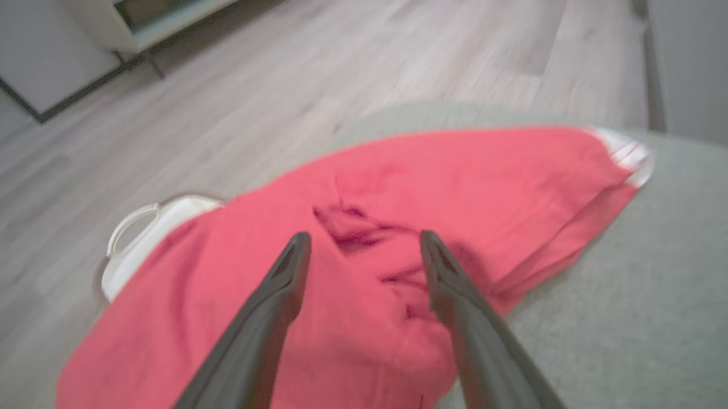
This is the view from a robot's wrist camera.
Q: Is it the case that the wooden floor @ (284, 85) is closer to the camera than point (260, 326)? Reply YES or NO.
A: NO
Q: How far away does point (67, 71) sit from the point where this was shot, in inches? Round it.
A: around 47 inches
Q: Checking: how far is the wooden floor @ (284, 85) from point (446, 21), in inches? Round it.
A: around 34 inches
Q: Could you figure out which of point (243, 20) and point (277, 96) is farther away?
A: point (243, 20)
Q: is point (119, 120) nearer to camera compared to point (446, 21)
Reply YES or NO.
A: YES
